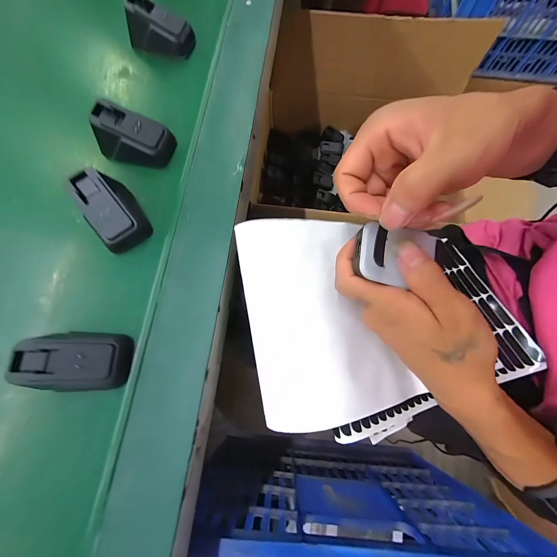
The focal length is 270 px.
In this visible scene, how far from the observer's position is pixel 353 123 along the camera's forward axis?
2.617 ft

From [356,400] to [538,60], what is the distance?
0.980m

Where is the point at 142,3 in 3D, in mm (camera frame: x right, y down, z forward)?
(-148, -300, 292)

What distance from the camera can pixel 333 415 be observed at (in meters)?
0.205

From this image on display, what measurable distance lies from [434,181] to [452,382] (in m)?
0.145

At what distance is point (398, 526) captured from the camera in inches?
12.85

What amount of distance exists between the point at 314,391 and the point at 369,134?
188 millimetres

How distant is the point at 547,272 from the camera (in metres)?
0.265

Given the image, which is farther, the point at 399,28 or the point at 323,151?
the point at 323,151

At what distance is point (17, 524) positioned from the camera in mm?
1336

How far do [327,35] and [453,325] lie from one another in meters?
0.701

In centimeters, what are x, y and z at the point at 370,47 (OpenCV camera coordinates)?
(20.6, -51.8, 60.1)

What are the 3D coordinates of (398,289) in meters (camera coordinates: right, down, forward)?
(0.084, 0.008, 0.188)

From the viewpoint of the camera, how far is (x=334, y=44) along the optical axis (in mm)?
607

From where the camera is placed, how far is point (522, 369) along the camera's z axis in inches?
10.19

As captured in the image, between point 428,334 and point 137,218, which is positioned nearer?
point 428,334

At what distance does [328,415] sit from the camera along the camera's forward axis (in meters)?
0.204

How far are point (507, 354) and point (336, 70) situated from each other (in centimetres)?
72.0

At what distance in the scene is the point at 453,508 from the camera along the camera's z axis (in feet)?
1.223

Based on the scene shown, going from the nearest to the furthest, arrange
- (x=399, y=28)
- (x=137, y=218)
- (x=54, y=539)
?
(x=137, y=218), (x=399, y=28), (x=54, y=539)

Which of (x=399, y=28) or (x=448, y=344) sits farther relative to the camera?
(x=399, y=28)

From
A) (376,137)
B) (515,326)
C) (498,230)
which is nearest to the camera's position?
(376,137)

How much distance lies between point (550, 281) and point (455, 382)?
0.562 ft
